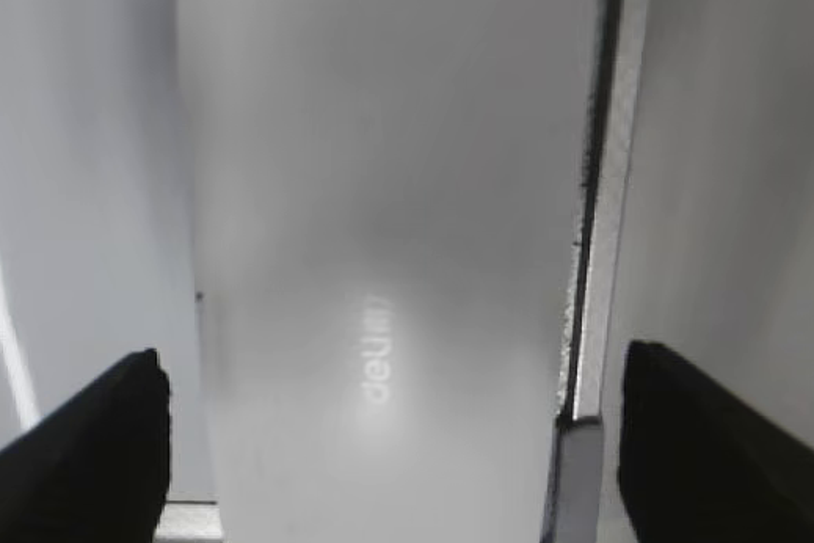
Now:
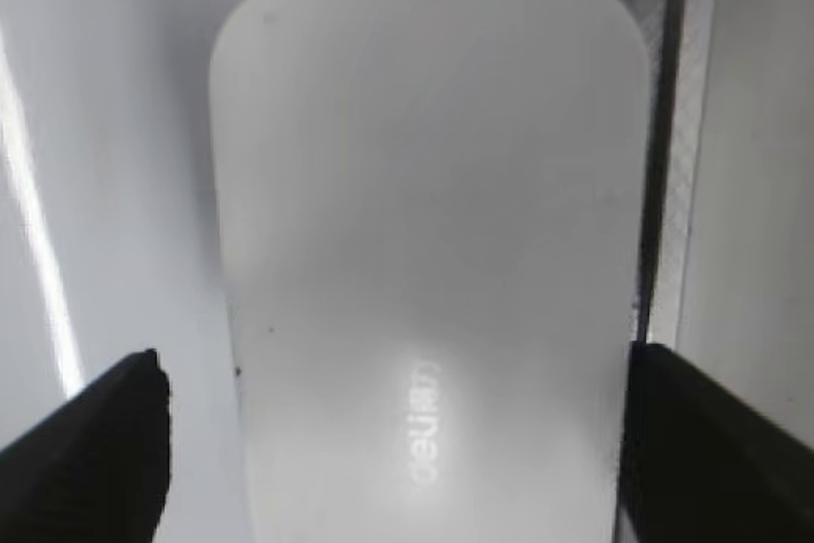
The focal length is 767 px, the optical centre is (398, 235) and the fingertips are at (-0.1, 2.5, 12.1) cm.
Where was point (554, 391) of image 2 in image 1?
[502, 315]
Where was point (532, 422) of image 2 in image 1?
[481, 343]
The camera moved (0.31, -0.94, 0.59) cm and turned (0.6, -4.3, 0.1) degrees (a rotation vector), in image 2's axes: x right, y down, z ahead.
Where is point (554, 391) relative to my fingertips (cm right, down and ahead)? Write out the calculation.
Same point in image 1: (502, 315)
Lens distortion: small
Corrected for the turn = (502, 315) rotated by (-0.6, 4.3, -0.1) degrees = (562, 324)
Disparity in y = 324 - 391 = -67 px
Pixels from centre = 324 - 235 = 89 px
Depth = (focal length · move down - pixels from centre · move ahead) / disparity = (767 · (-0.94) - 89 · 0.59) / (-67) = (-720.98 - 52.51) / (-67) = -773.49 / (-67) = 11.5 cm
Right of the camera = (x - centre x) · depth / focal length = (554 - 398) · 11.5 / 767 = 2.3 cm
Down from the camera = (y - centre y) · depth / focal length = (391 - 235) · 11.5 / 767 = 2.3 cm
From the fingertips = (right, down, depth) - fingertips = (2.3, 2.3, 11.5) - (-0.1, 2.5, 12.1) = (2.4, -0.2, -0.6) cm
If I closed now, would that point be between the fingertips? maybe
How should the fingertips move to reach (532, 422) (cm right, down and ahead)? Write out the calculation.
Same point in image 1: (481, 343)
Lens distortion: small
Corrected for the turn = (481, 343) rotated by (-0.6, 4.3, -0.1) degrees = (540, 352)
Disparity in y = 352 - 422 = -70 px
Pixels from centre = 352 - 235 = 117 px
Depth = (focal length · move down - pixels from centre · move ahead) / disparity = (767 · (-0.94) - 117 · 0.59) / (-70) = (-720.98 - 69.03) / (-70) = -790.01 / (-70) = 11.3 cm
Right of the camera = (x - centre x) · depth / focal length = (532 - 398) · 11.3 / 767 = 2.0 cm
Down from the camera = (y - centre y) · depth / focal length = (422 - 235) · 11.3 / 767 = 2.8 cm
From the fingertips = (right, down, depth) - fingertips = (2.0, 2.8, 11.3) - (-0.1, 2.5, 12.1) = (2.1, 0.3, -0.8) cm
If I closed now, would that point be between the fingertips? maybe
